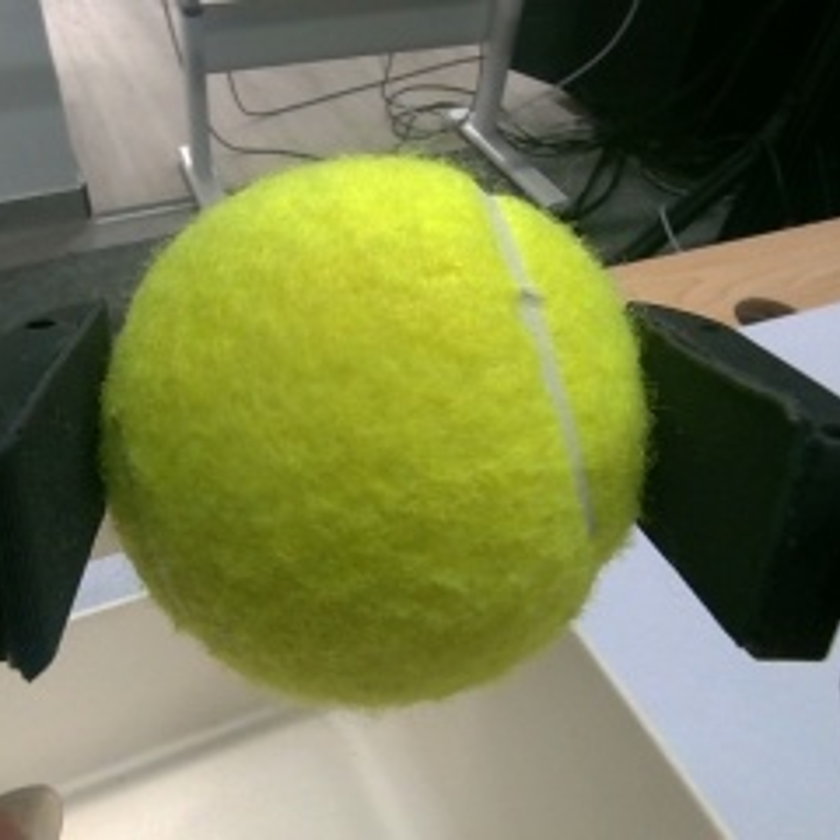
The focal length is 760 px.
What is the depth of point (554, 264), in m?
0.07
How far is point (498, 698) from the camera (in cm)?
20.7
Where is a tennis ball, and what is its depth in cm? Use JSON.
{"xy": [372, 393], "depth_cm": 6.1}
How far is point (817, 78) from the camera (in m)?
1.34
